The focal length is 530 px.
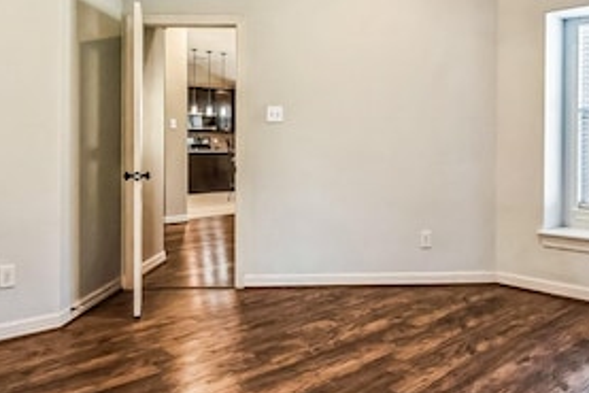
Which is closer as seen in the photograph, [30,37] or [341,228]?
[30,37]

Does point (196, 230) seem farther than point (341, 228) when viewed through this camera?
Yes

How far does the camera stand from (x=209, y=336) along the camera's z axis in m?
3.18

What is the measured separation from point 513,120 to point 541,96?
28cm

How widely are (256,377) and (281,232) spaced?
5.59ft

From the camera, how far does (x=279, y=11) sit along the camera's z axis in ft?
13.4

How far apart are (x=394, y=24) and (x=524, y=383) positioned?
2796 mm

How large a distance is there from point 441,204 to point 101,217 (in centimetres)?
253

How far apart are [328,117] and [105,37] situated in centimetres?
168

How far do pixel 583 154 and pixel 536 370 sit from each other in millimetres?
2115

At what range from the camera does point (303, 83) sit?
13.5 ft

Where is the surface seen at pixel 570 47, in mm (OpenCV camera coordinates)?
(2165, -1161, 3839)

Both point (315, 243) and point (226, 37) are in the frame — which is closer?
point (315, 243)

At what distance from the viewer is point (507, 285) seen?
13.2 ft

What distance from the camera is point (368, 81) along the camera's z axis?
161 inches

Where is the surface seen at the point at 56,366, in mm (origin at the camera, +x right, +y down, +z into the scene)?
(-1145, 835, 2847)

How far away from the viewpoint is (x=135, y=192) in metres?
3.61

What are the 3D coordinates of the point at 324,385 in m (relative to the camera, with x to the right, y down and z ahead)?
(0.16, 0.85, 2.44)

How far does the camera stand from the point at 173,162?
7.90 m

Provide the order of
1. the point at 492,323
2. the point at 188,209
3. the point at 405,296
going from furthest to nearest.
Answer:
the point at 188,209, the point at 405,296, the point at 492,323

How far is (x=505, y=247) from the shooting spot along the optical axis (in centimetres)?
407

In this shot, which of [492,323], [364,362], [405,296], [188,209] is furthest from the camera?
[188,209]

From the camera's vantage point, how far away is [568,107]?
12.8ft
